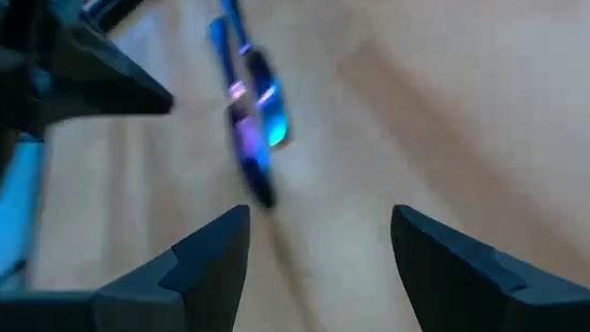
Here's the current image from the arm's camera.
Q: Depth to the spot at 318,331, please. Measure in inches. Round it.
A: About 6 in.
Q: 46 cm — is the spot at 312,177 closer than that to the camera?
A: Yes.
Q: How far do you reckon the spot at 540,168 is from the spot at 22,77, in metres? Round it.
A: About 0.24 m.
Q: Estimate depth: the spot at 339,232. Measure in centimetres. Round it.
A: About 18 cm.
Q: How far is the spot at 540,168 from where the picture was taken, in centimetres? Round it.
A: About 15 cm.
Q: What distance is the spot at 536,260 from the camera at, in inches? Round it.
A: About 5 in.
